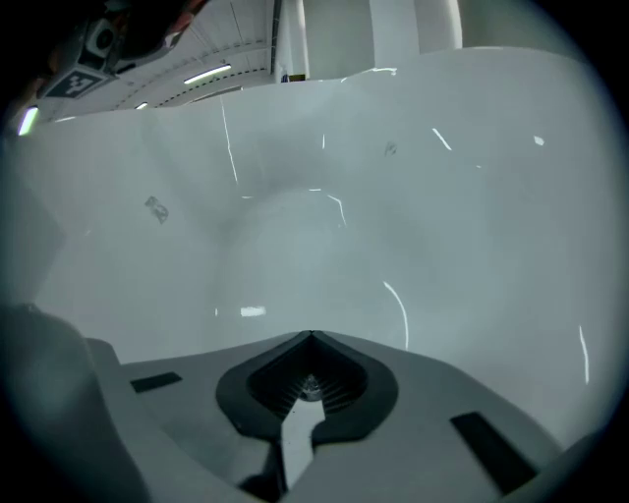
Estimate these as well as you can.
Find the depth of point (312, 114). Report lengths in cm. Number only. 37.2
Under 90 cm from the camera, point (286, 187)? yes
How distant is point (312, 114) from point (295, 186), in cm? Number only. 25.9
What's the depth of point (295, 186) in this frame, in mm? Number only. 545
